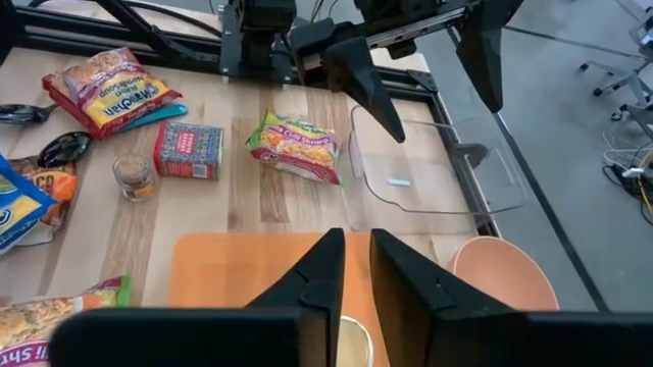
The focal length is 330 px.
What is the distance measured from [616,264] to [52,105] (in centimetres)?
260.4

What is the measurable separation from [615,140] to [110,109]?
3529 millimetres

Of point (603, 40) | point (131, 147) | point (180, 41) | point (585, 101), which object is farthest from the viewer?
point (603, 40)

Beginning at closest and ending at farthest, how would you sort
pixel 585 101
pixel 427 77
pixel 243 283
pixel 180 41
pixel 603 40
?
pixel 243 283 → pixel 180 41 → pixel 427 77 → pixel 585 101 → pixel 603 40

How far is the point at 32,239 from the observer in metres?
0.361

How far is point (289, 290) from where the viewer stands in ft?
0.214

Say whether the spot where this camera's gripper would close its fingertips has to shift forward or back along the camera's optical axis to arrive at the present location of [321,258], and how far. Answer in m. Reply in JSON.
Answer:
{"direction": "back", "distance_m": 0.028}

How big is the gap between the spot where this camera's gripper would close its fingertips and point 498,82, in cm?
19.3

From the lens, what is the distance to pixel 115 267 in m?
0.376

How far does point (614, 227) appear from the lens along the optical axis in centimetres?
210.6

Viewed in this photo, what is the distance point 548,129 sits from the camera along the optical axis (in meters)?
2.542

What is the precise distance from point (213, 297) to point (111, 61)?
370mm

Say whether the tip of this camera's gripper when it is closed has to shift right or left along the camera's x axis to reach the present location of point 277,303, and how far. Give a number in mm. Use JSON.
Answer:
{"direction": "left", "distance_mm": 19}

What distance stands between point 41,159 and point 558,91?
3591 mm

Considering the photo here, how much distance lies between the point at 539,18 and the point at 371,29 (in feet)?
14.935

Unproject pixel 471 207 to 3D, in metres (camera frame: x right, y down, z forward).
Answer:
(0.255, 0.040, 0.580)

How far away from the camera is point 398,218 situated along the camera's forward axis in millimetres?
527

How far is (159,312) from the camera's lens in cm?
3.6

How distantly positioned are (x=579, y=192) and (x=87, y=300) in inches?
106.39

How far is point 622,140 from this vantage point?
2.740 metres

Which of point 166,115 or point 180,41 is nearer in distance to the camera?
point 166,115

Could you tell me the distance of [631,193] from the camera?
2.367 meters

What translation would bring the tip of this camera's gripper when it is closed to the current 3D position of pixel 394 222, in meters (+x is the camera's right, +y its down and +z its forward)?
(0.096, 0.041, 0.411)

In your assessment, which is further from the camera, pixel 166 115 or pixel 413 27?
pixel 166 115

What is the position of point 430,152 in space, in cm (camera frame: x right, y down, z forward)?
(20.0, -6.2, 63.7)

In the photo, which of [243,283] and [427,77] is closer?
[243,283]

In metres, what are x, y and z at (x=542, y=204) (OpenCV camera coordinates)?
(1.343, 0.123, 2.050)
